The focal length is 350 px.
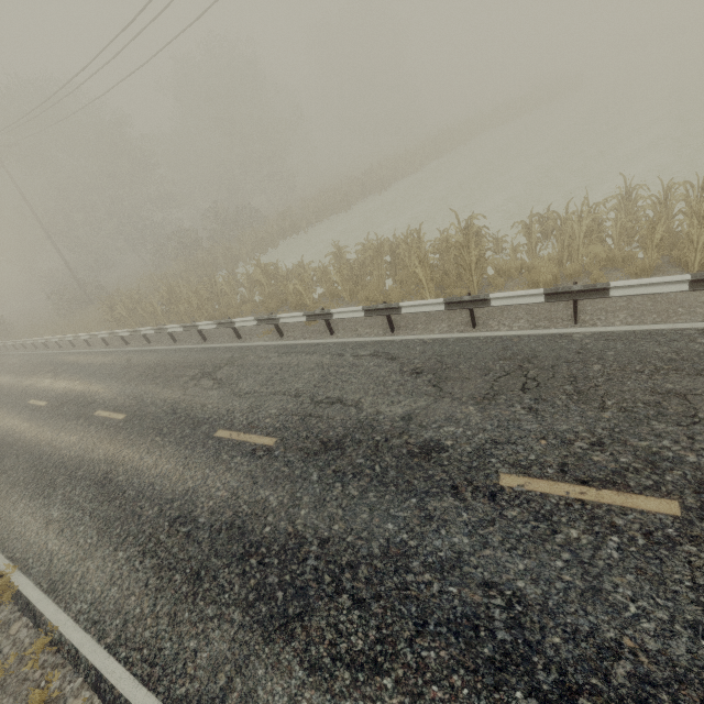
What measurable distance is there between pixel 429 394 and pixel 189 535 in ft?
15.3

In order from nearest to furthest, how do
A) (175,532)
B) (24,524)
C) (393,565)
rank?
(393,565)
(175,532)
(24,524)

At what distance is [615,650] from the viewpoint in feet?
9.98

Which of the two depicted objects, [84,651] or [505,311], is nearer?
[84,651]

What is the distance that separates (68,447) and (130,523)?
4.94 m

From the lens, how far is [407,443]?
567cm

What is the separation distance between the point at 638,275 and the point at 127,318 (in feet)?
66.1

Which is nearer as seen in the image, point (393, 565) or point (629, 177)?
point (393, 565)

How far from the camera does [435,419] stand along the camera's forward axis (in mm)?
5906

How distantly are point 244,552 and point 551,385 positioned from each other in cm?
536

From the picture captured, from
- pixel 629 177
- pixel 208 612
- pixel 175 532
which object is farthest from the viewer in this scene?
pixel 629 177

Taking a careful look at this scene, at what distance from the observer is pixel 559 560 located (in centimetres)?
370

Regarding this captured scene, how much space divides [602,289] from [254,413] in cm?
731

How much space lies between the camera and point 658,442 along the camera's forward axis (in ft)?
14.3

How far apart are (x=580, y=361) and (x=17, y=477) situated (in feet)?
44.4

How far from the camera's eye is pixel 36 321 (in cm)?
3281

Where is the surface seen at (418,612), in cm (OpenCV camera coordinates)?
(71, 279, 377)

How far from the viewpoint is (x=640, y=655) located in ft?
9.74

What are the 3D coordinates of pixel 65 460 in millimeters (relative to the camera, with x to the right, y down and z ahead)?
(-7428, 2809, 9125)

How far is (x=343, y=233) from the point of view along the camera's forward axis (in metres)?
23.7

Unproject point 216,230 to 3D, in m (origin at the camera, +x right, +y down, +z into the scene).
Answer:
(-11.52, -10.31, 29.84)
